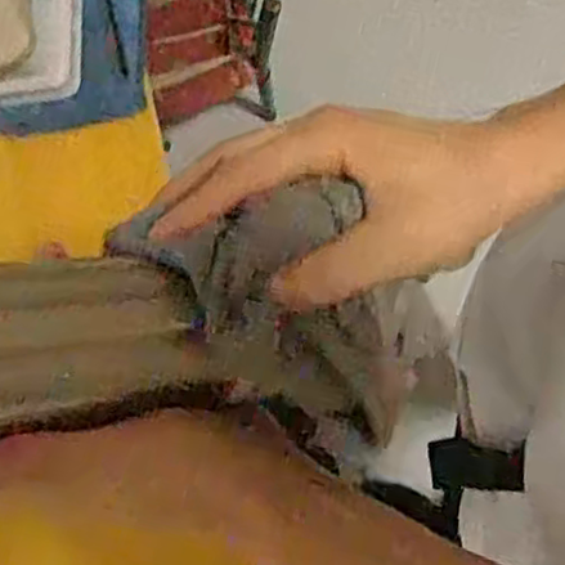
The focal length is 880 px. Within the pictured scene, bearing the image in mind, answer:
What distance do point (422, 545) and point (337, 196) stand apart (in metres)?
0.167

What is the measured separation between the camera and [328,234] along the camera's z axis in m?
0.362

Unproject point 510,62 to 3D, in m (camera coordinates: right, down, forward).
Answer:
(0.383, -0.370, 1.412)

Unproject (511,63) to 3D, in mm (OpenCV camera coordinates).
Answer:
(386, -368, 1413)

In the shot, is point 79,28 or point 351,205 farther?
point 79,28

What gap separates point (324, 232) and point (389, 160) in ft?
0.141

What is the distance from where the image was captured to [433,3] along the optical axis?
1.405 meters

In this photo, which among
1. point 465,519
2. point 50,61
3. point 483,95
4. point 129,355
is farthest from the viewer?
point 483,95

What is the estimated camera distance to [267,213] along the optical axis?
361 mm

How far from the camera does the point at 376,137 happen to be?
0.376m

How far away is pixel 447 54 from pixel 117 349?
121.5 cm

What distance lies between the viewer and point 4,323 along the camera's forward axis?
337 mm

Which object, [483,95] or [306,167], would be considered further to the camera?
[483,95]

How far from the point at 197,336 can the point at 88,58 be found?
0.591 m

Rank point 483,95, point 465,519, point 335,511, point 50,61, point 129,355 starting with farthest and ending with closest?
point 483,95, point 50,61, point 465,519, point 335,511, point 129,355

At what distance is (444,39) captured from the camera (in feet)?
4.702

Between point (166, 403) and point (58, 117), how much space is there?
0.607 metres

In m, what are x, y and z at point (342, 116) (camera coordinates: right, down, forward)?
(0.027, -0.074, 0.378)

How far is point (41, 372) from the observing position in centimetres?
34.1

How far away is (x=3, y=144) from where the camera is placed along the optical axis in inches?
35.49

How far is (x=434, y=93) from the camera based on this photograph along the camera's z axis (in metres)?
1.505

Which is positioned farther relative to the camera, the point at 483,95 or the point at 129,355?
the point at 483,95

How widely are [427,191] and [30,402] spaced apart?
0.174 metres
